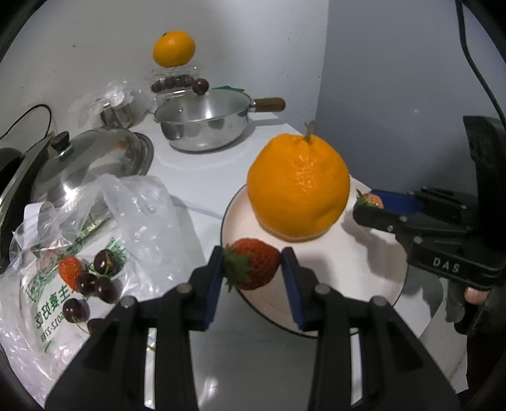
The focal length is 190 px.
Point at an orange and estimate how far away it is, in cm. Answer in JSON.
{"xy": [297, 179], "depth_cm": 13.1}
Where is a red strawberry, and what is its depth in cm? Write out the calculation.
Pixel: (252, 261)
Edge pixels: (250, 238), (253, 289)
Apparent span = sqrt((253 - 250)^2 + (289 - 238)^2) = 51 px
Real span: about 2.9 cm
Depth = focal length * real span / apparent span = 190 * 2.9 / 51 = 10.8 cm
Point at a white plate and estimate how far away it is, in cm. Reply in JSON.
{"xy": [362, 261], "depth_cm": 16.4}
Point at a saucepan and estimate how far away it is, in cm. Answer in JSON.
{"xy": [208, 121], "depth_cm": 25.0}
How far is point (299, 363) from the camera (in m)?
0.114
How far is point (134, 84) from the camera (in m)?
0.388
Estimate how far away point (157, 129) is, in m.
0.371
